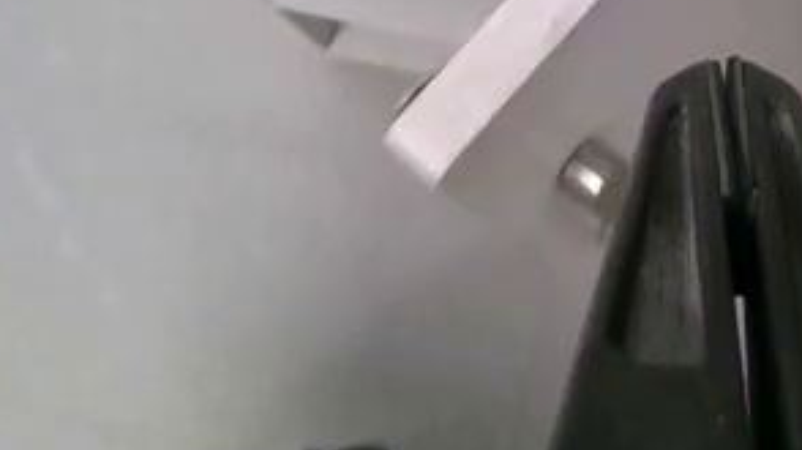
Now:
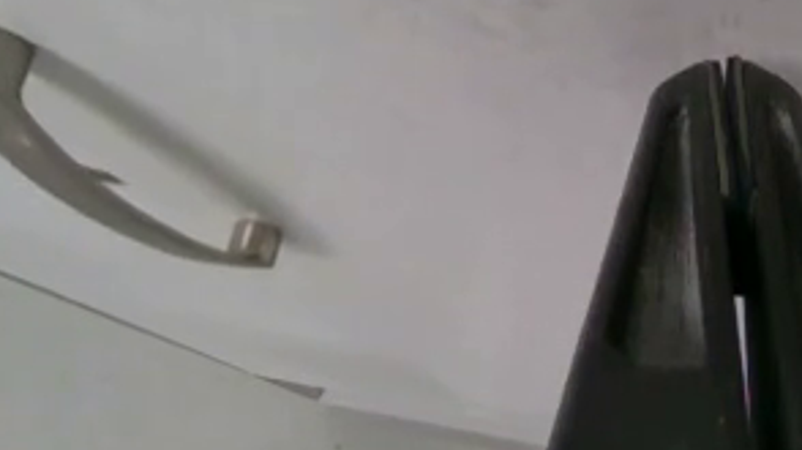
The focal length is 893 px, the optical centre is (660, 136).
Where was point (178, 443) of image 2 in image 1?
[193, 89]
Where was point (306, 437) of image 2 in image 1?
[310, 88]
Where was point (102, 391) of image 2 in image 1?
[118, 44]
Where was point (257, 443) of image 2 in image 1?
[266, 91]
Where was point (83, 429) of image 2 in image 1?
[104, 75]
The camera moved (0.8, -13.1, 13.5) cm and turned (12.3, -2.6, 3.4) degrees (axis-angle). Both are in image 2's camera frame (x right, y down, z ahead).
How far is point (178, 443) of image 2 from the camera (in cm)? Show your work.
Same point in image 1: (193, 89)
Lens distortion: small
Without the rotation = (193, 89) rotated by (-12.3, 2.6, -3.4) degrees = (241, 307)
Shift in y = 307 - 443 = -136 px
Pixels from centre = 307 - 136 = 171 px
Depth = (focal length * move down - pixels from centre * move ahead) / shift = (893 * (-13.1) - 171 * 13.5) / (-136) = (-11698.3 - 2308.5) / (-136) = -14006.8 / (-136) = 103.0 cm
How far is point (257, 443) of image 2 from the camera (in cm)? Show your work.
Same point in image 1: (266, 91)
Lens distortion: small
Without the rotation = (266, 91) rotated by (-12.3, 2.6, -3.4) degrees = (312, 305)
Shift in y = 305 - 443 = -138 px
Pixels from centre = 305 - 136 = 169 px
Depth = (focal length * move down - pixels from centre * move ahead) / shift = (893 * (-13.1) - 169 * 13.5) / (-138) = (-11698.3 - 2281.5) / (-138) = -13979.8 / (-138) = 101.3 cm
